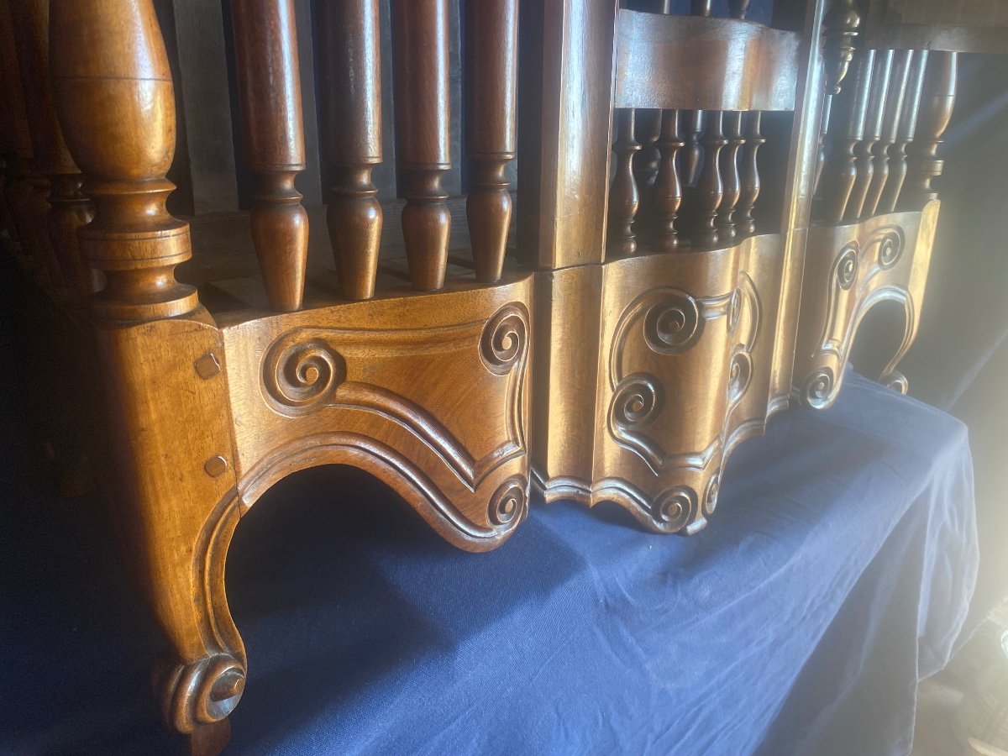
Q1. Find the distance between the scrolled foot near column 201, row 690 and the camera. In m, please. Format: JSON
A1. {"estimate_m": 0.556}

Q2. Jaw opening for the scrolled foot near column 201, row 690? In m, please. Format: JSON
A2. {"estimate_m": 0.055}

